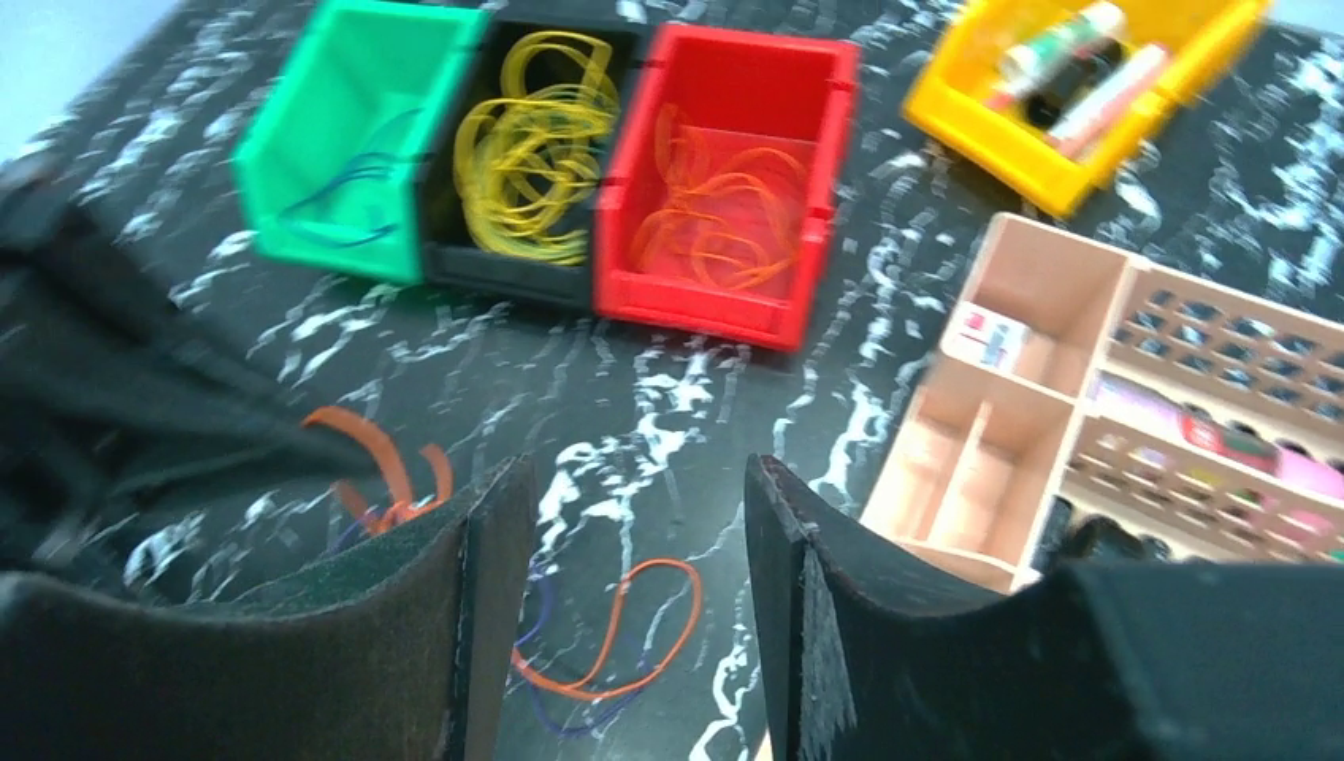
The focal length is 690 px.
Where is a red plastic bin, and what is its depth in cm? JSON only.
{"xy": [715, 210], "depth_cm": 45.8}
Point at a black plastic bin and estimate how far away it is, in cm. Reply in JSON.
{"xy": [460, 265], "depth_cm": 42.2}
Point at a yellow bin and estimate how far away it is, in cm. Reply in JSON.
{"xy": [945, 99], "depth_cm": 42.1}
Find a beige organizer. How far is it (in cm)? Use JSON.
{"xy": [1005, 439], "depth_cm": 34.9}
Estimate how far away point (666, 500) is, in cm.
39.2
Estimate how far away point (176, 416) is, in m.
0.198
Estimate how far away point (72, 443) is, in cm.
19.5
